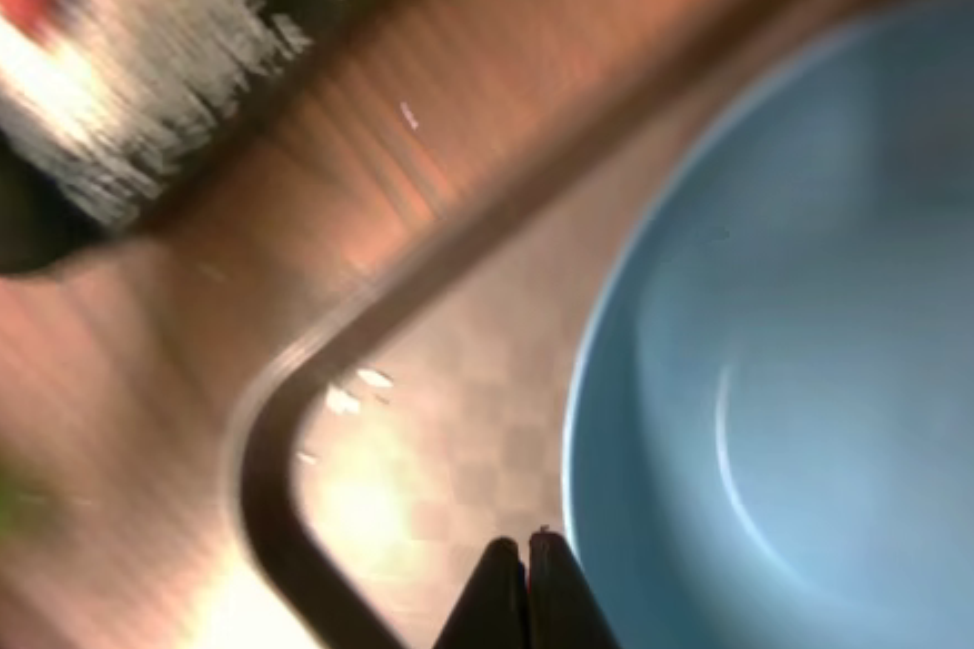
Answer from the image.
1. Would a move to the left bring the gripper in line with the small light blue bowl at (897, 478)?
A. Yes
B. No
B
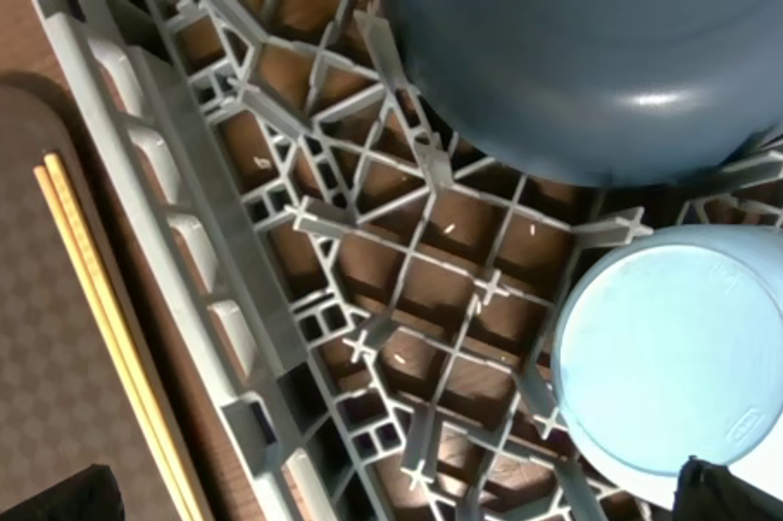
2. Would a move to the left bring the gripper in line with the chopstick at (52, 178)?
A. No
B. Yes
B
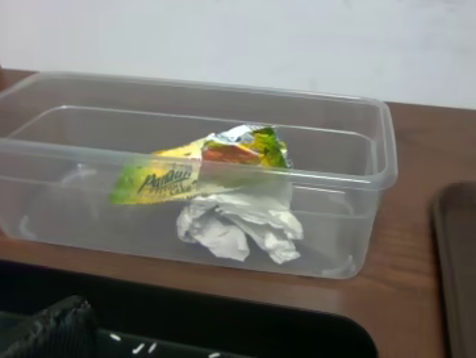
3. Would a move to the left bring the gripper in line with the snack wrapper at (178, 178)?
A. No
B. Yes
B
